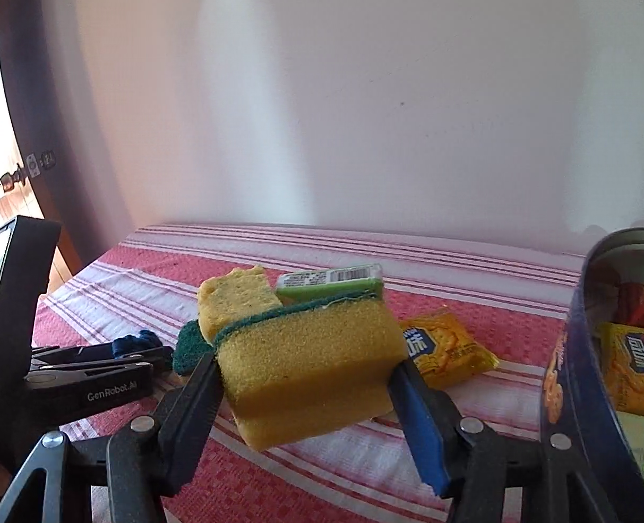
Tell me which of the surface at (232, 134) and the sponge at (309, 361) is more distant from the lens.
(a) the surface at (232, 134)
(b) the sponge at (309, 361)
(a)
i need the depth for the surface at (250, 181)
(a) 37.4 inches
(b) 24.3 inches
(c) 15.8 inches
(c)
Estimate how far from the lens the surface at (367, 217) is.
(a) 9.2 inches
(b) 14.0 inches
(b)
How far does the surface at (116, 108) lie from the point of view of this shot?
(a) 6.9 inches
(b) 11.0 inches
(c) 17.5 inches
(c)
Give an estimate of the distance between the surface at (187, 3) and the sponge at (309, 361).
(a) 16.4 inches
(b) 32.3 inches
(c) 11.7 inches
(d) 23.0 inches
(a)
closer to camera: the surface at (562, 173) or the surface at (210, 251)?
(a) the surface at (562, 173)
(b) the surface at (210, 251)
(a)
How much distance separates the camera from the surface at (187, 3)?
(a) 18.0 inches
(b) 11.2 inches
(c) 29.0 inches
(b)
